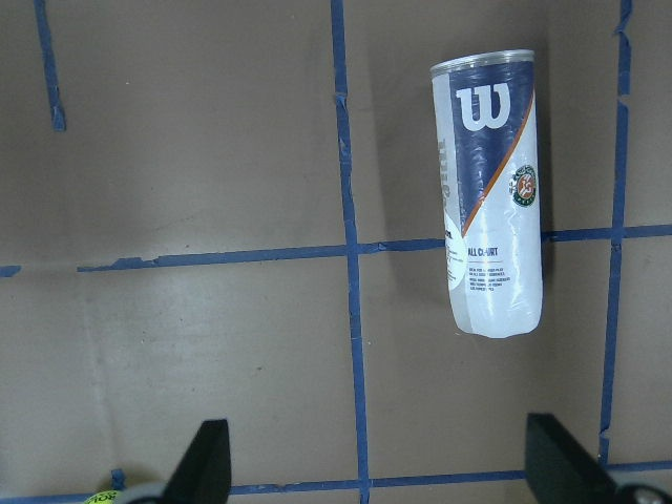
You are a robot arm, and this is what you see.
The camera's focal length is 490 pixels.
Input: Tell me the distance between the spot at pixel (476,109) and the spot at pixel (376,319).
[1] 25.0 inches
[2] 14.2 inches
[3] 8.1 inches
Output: 3
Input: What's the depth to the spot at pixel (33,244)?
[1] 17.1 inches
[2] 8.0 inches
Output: 1
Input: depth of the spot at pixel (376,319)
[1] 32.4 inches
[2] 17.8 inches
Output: 2
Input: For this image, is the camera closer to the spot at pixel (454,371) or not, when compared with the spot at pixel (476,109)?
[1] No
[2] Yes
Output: 1
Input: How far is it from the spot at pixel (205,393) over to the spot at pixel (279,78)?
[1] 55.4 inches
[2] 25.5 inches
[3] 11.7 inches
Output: 3
